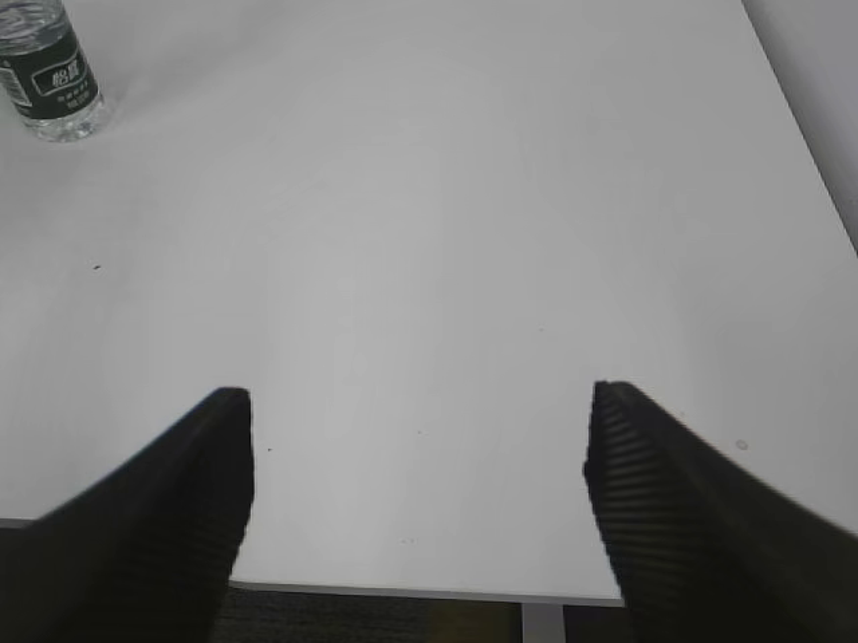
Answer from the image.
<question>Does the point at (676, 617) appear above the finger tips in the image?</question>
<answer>No.</answer>
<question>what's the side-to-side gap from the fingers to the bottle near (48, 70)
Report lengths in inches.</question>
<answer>Roughly 9.5 in to the left for the bottle near (48, 70).</answer>
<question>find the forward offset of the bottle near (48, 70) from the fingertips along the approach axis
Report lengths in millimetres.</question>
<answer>369 mm in the pointing direction.</answer>
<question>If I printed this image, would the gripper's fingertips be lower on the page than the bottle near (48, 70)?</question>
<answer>Yes.</answer>
